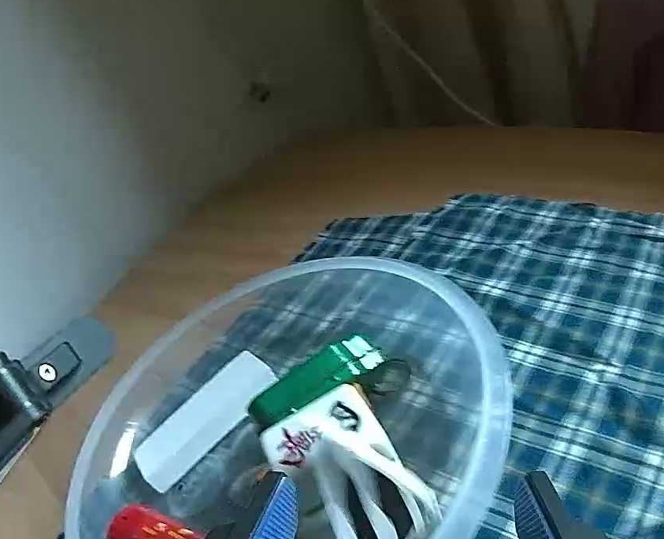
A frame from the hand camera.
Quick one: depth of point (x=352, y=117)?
29.3in

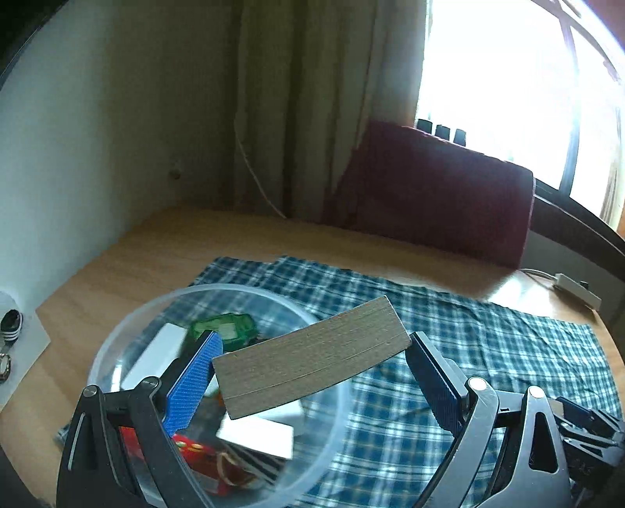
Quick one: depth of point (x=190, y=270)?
13.9in

